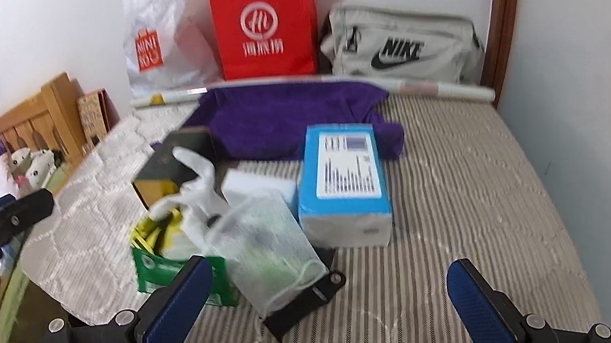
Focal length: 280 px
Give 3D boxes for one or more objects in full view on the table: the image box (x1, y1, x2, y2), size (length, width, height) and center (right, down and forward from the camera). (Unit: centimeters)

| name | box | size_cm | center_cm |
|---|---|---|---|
| blue and white box | [299, 125, 393, 248] | [14.8, 8.9, 6.2] | [4.4, 1.6, 32.6] |

